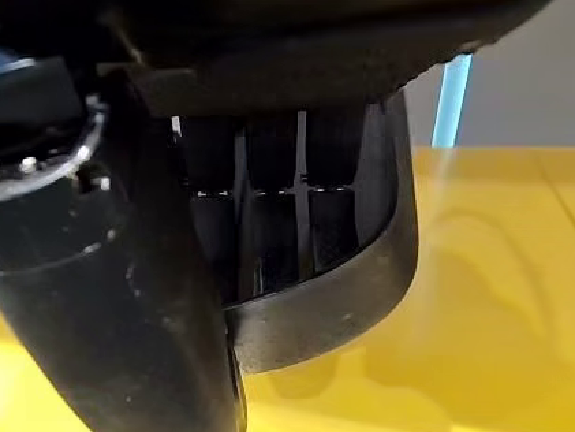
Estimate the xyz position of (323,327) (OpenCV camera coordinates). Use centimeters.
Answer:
(0.7, 2.3, 8.5)

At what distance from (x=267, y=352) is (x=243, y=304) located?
0.47 inches

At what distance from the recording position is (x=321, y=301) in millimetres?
83

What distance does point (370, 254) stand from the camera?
0.09 metres

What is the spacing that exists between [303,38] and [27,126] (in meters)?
0.04

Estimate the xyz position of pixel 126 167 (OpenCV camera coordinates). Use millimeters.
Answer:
(-22, -7, 54)

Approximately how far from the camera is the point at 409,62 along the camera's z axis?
7.0 centimetres

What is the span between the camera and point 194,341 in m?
0.07

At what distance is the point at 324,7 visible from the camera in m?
0.06

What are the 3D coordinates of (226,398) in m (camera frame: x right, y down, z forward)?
(-0.011, 0.034, 0.074)

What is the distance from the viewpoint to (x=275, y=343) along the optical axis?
0.08 metres

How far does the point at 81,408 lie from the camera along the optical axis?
0.208ft

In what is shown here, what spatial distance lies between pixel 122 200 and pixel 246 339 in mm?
40

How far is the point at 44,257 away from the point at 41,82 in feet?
0.07

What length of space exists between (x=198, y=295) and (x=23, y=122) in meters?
0.04

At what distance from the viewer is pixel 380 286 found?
0.296 feet

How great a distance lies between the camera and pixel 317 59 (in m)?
0.07
